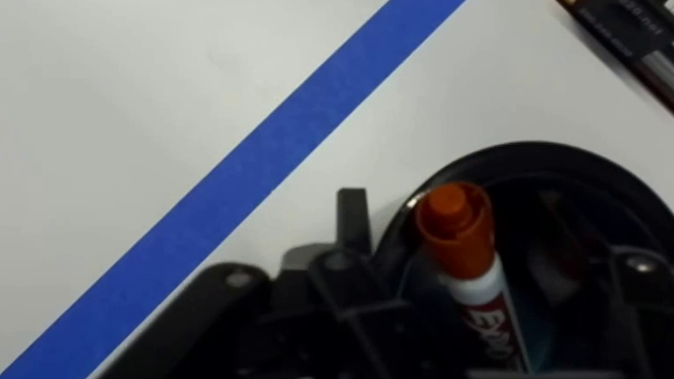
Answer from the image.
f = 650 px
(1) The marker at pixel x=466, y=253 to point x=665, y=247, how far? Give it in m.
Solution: 0.062 m
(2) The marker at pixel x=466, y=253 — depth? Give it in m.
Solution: 0.165 m
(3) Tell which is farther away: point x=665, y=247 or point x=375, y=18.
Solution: Point x=375, y=18
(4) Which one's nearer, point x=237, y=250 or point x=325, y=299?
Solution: Point x=325, y=299
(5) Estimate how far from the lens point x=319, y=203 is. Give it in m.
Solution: 0.268 m
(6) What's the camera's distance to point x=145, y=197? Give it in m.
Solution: 0.260 m
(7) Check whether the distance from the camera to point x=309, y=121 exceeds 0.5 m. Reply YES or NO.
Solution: NO
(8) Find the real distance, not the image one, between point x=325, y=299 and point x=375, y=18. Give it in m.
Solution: 0.192 m
